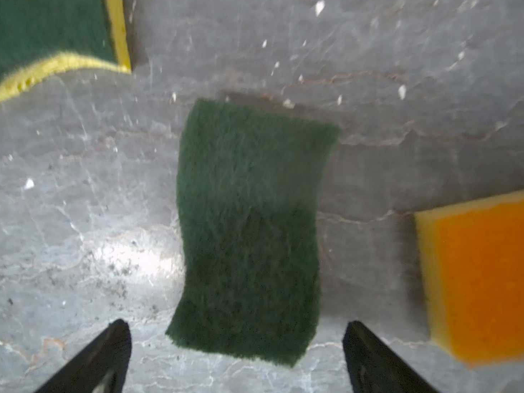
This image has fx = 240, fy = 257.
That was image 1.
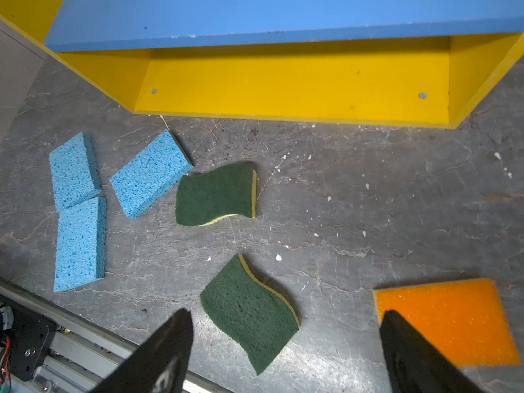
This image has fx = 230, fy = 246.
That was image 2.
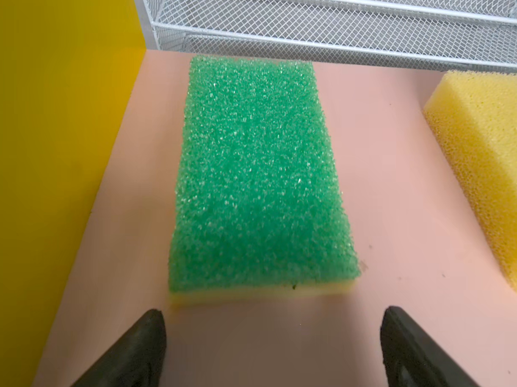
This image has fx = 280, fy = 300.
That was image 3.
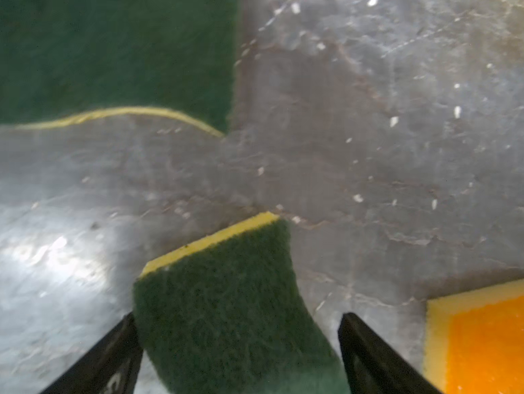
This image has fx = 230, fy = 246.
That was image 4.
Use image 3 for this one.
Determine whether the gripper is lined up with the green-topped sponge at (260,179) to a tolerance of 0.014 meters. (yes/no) no
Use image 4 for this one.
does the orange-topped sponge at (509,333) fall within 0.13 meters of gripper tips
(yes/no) no
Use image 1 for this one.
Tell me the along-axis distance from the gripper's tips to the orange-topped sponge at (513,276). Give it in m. Moving straight along its axis, the tool tip reaches the level of the orange-topped sponge at (513,276) after 0.024 meters.
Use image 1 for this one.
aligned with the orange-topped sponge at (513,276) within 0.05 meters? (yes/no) no
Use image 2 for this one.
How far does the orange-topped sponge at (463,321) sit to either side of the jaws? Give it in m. The left/right gap between the gripper fingers and the orange-topped sponge at (463,321) measures 0.170 meters to the right.
